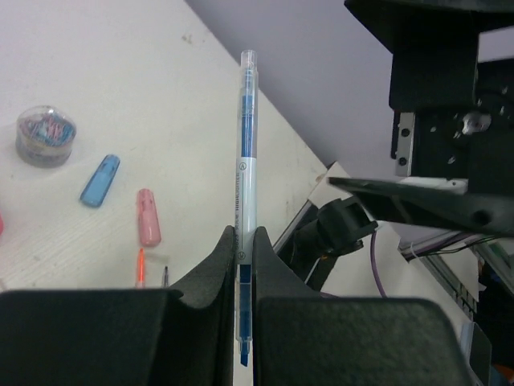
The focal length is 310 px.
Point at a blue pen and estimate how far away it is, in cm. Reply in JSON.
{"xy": [97, 188], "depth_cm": 40.8}
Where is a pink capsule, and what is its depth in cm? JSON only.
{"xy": [147, 209], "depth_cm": 43.8}
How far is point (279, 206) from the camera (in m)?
0.622
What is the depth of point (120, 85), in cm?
52.2
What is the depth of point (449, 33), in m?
0.181
